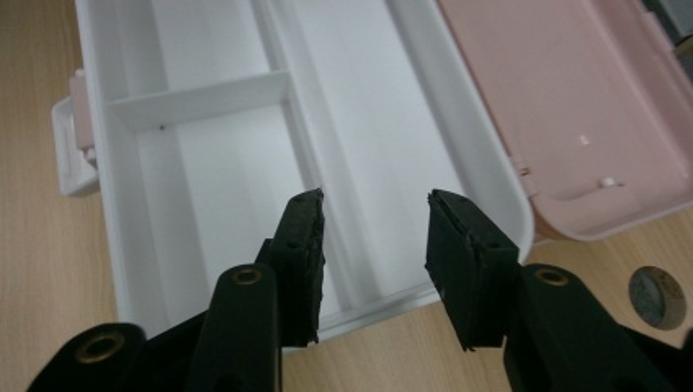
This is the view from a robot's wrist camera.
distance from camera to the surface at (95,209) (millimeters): 248
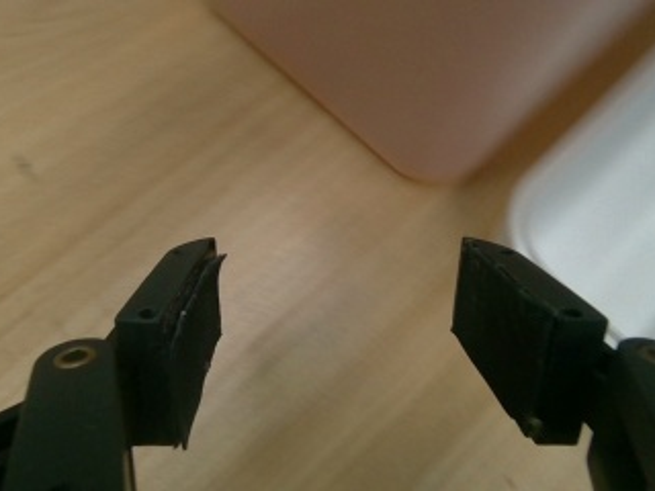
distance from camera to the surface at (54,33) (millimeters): 190
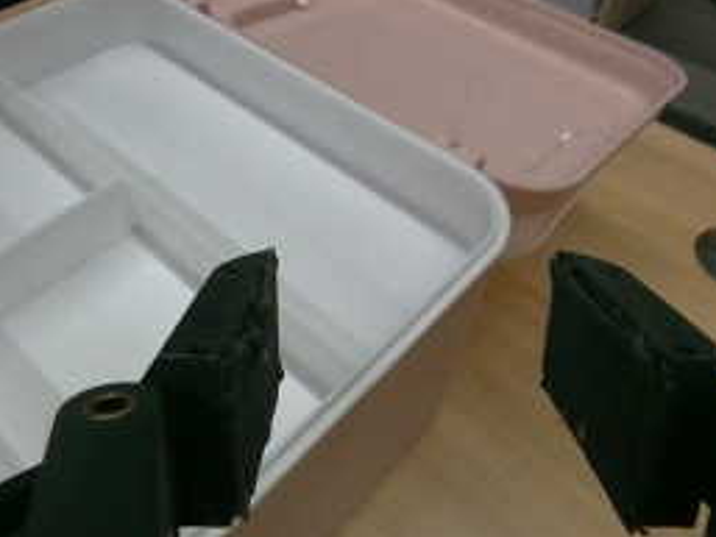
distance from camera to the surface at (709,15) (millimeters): 1596
